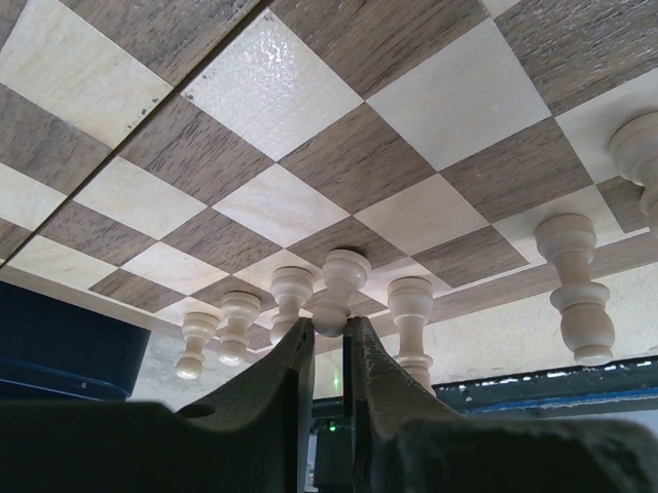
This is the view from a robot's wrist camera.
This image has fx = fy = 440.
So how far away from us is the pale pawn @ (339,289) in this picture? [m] 0.150 m.
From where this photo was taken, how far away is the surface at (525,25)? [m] 0.080 m.
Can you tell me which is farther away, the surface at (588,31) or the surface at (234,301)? The surface at (234,301).
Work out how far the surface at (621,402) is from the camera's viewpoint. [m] 0.337 m.
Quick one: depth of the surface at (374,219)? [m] 0.135 m.
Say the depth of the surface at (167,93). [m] 0.101 m.
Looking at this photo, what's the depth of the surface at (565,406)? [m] 0.352 m.
